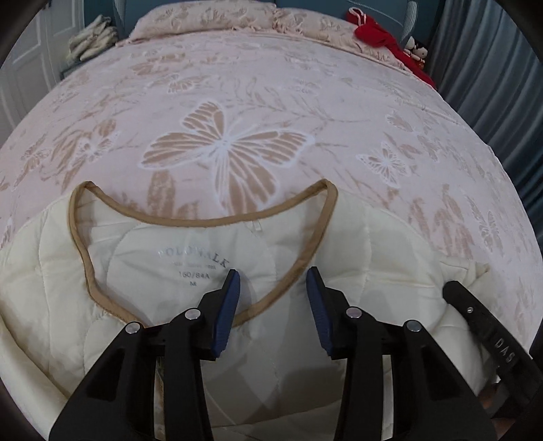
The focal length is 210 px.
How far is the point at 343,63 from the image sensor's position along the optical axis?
453mm

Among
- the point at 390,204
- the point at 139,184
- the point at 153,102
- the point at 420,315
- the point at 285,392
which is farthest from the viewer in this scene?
the point at 153,102

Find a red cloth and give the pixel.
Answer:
[377, 32]

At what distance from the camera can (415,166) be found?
0.676ft

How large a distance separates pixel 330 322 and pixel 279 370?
0.147 ft

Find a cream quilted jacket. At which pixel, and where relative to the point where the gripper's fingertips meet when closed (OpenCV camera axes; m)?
(142,271), offset (-0.078, -0.004, -0.024)

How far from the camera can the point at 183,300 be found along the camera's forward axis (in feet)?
0.338

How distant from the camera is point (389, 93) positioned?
36.8 cm

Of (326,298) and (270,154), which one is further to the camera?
(270,154)

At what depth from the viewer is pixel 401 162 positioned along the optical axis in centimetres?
20.3

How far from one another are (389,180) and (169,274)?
203 millimetres

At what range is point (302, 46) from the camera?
1.641 ft

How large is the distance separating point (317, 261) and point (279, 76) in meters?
0.302

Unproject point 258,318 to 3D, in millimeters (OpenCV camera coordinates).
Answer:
(-7, 54, 106)

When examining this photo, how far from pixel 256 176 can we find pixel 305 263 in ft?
0.248

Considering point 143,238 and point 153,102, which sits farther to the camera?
point 153,102

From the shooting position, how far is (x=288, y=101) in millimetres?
232

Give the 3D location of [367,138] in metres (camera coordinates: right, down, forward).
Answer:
(0.113, -0.097, 0.215)

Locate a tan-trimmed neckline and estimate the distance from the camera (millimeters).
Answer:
(210, 223), 131 millimeters

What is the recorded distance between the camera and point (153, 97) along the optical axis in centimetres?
21.2
